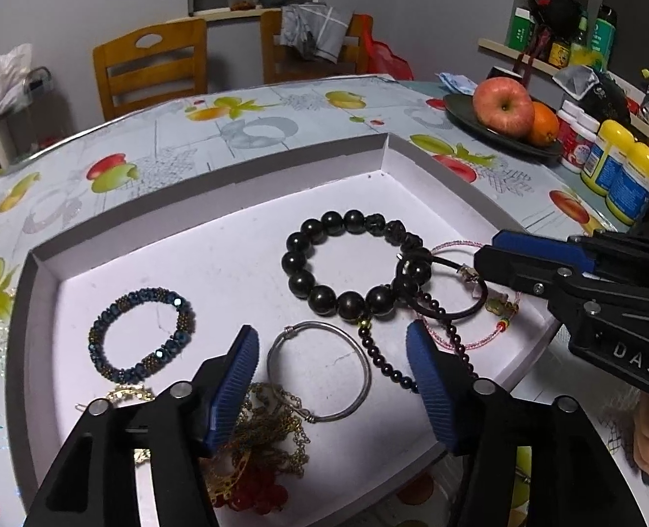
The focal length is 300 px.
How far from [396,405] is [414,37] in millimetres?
1375

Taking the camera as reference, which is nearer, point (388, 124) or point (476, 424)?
point (476, 424)

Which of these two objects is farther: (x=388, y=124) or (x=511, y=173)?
(x=388, y=124)

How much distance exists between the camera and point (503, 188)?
266 millimetres

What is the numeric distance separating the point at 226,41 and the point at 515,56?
100.9 centimetres

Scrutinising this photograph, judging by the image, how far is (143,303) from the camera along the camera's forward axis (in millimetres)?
152

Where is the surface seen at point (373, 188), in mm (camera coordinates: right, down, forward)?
(39, -60, 235)

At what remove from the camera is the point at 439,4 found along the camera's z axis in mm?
780

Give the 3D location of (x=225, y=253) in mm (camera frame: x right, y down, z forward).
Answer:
(-61, -6, 181)

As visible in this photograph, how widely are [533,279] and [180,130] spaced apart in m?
0.38

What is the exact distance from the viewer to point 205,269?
0.565 feet

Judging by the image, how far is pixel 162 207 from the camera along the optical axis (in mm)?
174

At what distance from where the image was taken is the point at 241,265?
6.94 inches

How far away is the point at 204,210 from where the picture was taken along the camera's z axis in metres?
0.19

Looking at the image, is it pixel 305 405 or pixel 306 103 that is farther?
pixel 306 103

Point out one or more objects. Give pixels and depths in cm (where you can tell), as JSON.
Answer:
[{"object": "silver bangle", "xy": [319, 372]}, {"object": "large black bead bracelet", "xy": [349, 269]}, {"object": "blue beaded bracelet", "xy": [142, 333]}, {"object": "thin pink cord bracelet", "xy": [484, 341]}, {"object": "dark bead strand", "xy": [383, 362]}, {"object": "orange", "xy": [545, 124], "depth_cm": 30.9}]

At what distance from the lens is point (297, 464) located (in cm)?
10.5

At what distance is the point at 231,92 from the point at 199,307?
0.40 meters
